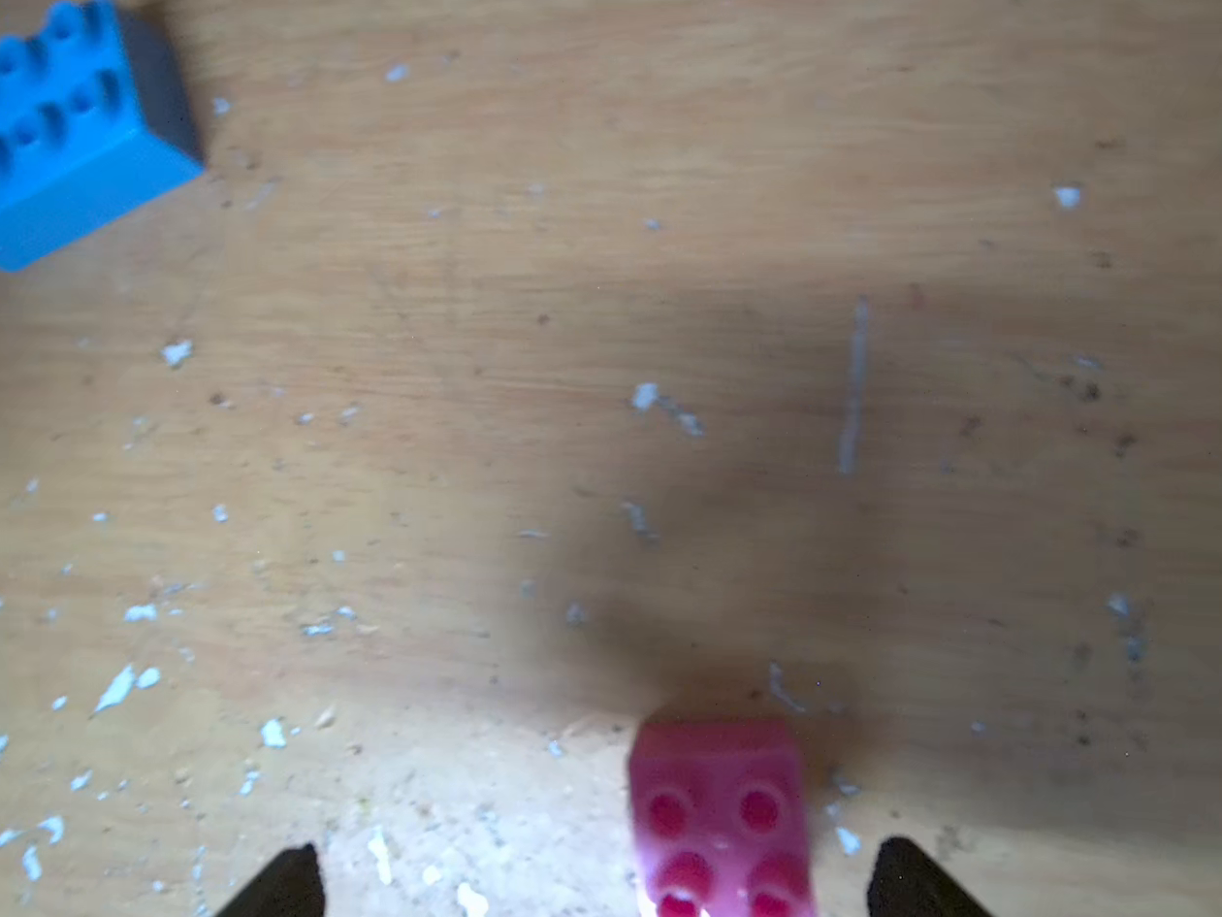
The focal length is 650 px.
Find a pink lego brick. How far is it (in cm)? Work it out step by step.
Position in the image: (719, 810)
Edge pixels: (634, 838), (805, 825)
Size in pixels = sqrt((805 - 634)**2 + (838 - 825)**2) = 171 px
Actual size ~ 3.0 cm
Distance = focal length * actual size / size in pixels = 650 * 3.0 / 171 = 11.4 cm
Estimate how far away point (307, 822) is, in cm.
15.5
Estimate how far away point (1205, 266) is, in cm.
11.9
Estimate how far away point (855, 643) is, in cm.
13.1
